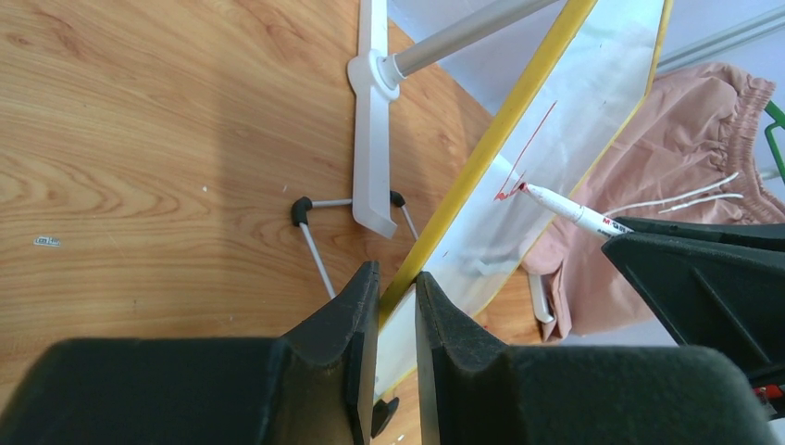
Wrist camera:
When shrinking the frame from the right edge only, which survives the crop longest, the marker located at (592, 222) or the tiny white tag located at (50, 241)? The tiny white tag
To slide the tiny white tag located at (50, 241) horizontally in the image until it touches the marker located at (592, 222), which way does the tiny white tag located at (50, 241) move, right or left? Right
